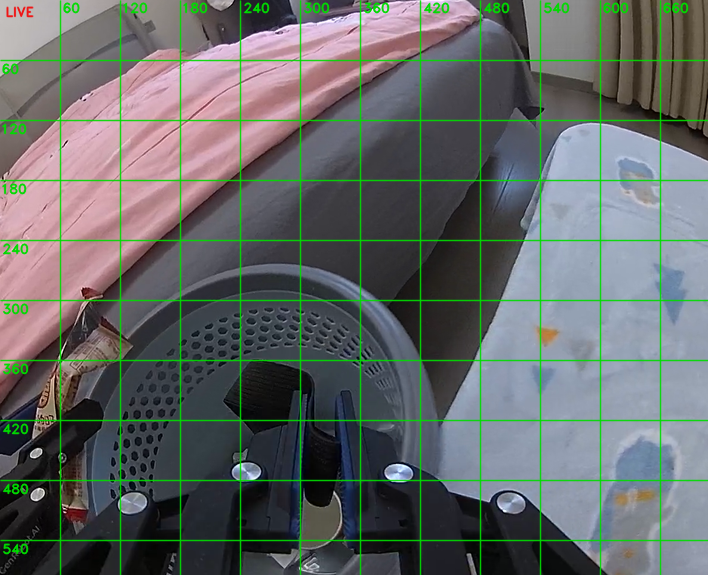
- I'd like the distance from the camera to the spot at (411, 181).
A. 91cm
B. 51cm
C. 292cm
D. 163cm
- B.
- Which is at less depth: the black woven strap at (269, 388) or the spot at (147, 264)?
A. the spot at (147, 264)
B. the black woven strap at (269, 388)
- B.
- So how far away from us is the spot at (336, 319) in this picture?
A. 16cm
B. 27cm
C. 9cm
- B.
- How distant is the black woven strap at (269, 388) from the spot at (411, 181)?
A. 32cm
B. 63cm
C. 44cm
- C.
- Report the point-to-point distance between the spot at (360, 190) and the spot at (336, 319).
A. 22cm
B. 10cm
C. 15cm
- A.
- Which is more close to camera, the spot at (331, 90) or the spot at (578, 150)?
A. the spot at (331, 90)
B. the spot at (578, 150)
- B.
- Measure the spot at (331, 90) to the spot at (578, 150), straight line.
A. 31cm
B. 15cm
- A.
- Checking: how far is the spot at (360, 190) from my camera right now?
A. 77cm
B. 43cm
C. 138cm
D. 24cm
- B.
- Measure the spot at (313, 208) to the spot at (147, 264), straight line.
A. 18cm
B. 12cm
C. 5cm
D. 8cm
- A.
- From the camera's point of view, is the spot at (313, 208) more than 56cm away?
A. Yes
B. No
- B.
